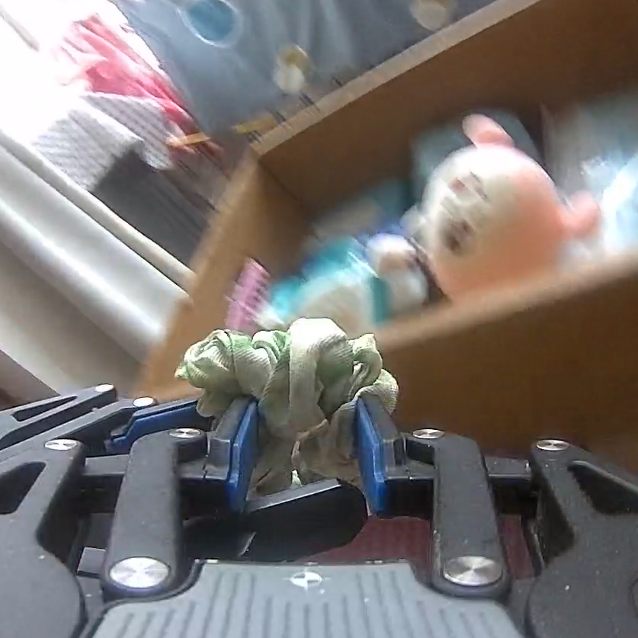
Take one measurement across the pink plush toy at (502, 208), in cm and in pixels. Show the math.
True size ≈ 9.4 cm
Endpoints: (441, 287), (538, 164)
Apparent size = √((538 − 441)² + (287 − 164)²) = 157 px
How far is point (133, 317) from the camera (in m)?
1.284
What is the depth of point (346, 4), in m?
1.707
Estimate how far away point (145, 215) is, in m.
1.619
